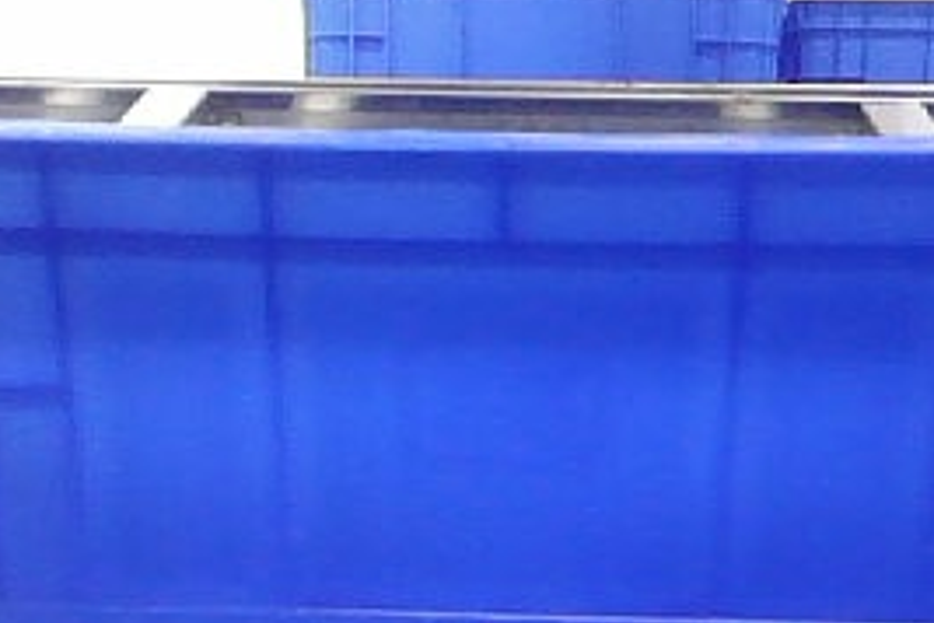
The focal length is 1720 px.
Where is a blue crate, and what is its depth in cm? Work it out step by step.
Position in the image: (397, 12)
Edge pixels: (305, 8), (781, 14)
Apparent size = √((781 − 305)² + (14 − 8)²) = 476 px
Physical size ≈ 42.6 cm
Depth = focal length × physical size ÷ apparent size = 1720 × 42.6 ÷ 476 = 153.9 cm
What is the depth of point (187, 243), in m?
0.510
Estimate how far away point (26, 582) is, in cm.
55.8
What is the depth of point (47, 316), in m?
0.522
